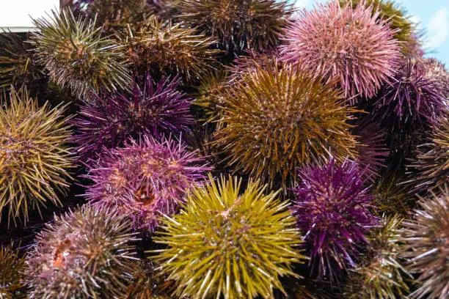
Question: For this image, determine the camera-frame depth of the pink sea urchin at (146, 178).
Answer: 372 mm from the camera.

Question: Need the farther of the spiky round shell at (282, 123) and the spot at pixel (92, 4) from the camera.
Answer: I'd go with the spot at pixel (92, 4).

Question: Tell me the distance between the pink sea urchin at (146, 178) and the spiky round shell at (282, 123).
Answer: My estimate is 82 mm.

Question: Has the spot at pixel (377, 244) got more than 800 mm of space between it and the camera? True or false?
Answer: false

